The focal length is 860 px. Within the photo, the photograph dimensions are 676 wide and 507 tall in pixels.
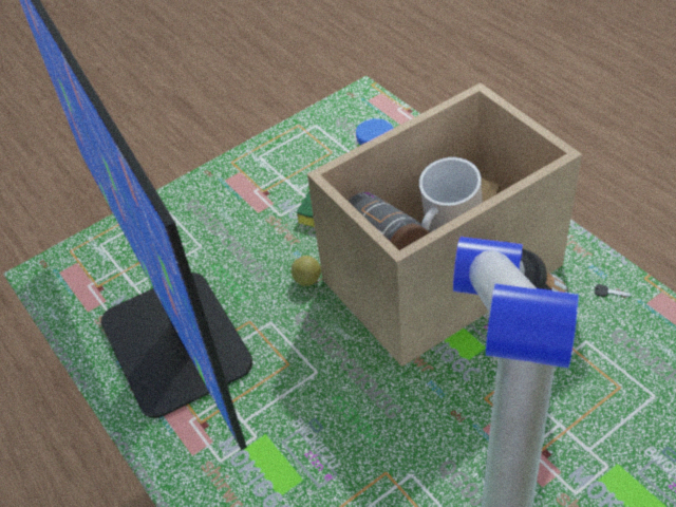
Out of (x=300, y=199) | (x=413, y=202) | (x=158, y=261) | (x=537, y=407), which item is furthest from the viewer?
(x=300, y=199)

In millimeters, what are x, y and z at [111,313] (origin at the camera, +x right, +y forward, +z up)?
(-342, 1290, -90)

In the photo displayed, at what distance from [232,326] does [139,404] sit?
0.173 m

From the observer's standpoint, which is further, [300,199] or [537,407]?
[300,199]

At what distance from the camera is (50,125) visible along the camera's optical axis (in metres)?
2.681

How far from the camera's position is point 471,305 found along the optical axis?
120.7 centimetres

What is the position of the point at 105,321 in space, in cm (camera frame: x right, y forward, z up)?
(-34.8, 128.0, -10.2)

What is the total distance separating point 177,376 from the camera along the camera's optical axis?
47.37 inches

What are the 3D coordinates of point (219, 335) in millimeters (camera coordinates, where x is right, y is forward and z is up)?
(-172, 1246, -119)

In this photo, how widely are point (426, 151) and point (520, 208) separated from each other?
0.189 m

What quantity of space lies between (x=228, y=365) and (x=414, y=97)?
1.592m

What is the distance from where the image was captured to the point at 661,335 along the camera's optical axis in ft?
3.927

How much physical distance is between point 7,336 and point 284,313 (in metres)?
1.134

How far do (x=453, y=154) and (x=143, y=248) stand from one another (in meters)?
0.515

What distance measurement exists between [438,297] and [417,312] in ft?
0.116

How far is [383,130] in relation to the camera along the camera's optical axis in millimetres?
1379

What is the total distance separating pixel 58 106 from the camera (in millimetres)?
2743

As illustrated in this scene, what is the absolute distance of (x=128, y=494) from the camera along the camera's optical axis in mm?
1811

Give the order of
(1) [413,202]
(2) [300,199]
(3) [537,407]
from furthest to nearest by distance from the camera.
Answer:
(2) [300,199]
(1) [413,202]
(3) [537,407]

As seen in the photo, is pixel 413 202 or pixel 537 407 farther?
pixel 413 202

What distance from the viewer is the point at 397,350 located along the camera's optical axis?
3.871 feet

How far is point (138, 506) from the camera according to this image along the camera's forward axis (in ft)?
5.876
